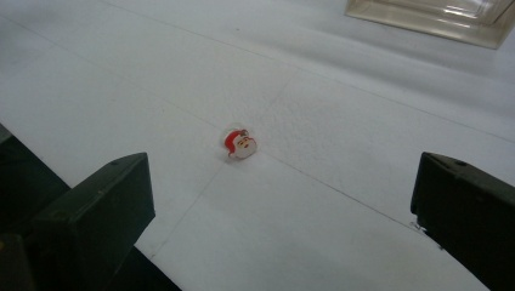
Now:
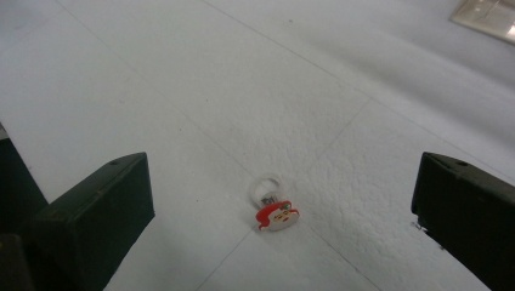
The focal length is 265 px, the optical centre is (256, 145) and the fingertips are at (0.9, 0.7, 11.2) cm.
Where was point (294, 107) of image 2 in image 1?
[246, 82]
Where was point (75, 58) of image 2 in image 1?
[70, 77]
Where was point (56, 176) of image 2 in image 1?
[66, 159]
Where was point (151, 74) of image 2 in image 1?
[135, 78]
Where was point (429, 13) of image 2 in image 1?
[331, 12]
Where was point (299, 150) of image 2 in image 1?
[252, 108]
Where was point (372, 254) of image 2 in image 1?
[309, 160]
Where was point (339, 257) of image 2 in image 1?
[287, 166]
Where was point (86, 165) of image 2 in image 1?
[90, 149]
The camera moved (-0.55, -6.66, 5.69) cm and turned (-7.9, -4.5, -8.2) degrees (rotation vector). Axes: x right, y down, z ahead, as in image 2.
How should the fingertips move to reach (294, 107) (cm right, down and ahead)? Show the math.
Same point in image 1: (246, 82)
Lens distortion: small
Corrected for the turn = (246, 82) rotated by (7.9, 4.5, 8.2) degrees = (279, 42)
Parallax in y = 42 - 107 = -65 px
Pixels from centre = 42 - 145 = -103 px
Depth = (focal length * move down - pixels from centre * move ahead) / parallax = (265 * (-6.66) - (-103) * 5.69) / (-65) = (-1764.9 - (-586.07)) / (-65) = -1178.83 / (-65) = 18.1 cm
Right of the camera = (x - centre x) * depth / focal length = (294 - 256) * 18.1 / 265 = 2.6 cm
Down from the camera = (y - centre y) * depth / focal length = (107 - 145) * 18.1 / 265 = -2.6 cm
Offset = (right, down, depth) - fingertips = (2.6, -2.6, 18.1) - (0.9, 0.7, 11.2) = (1.7, -3.3, 6.9) cm
Between the fingers? no
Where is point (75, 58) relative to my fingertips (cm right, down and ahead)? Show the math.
Same point in image 1: (70, 77)
Lens distortion: small
Corrected for the turn = (70, 77) rotated by (7.9, 4.5, 8.2) degrees = (105, 16)
Parallax in y = 16 - 58 = -42 px
Pixels from centre = 16 - 145 = -129 px
Depth = (focal length * move down - pixels from centre * move ahead) / parallax = (265 * (-6.66) - (-129) * 5.69) / (-42) = (-1764.9 - (-734.01)) / (-42) = -1030.89 / (-42) = 24.5 cm
Right of the camera: about -16.9 cm
Down from the camera: about -8.1 cm
Offset = (right, down, depth) - fingertips = (-16.9, -8.1, 24.5) - (0.9, 0.7, 11.2) = (-17.8, -8.8, 13.3) cm
Between the fingers? no
